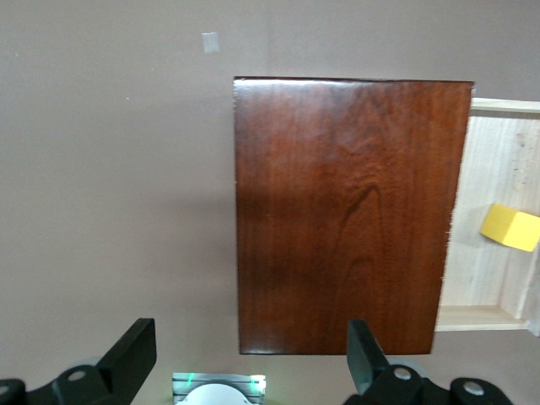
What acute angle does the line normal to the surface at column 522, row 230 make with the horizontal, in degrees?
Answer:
88°
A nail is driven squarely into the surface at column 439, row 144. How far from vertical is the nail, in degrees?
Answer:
0°
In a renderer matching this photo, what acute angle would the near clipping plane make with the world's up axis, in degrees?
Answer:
76°
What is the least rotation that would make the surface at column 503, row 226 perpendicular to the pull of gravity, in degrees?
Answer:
87°
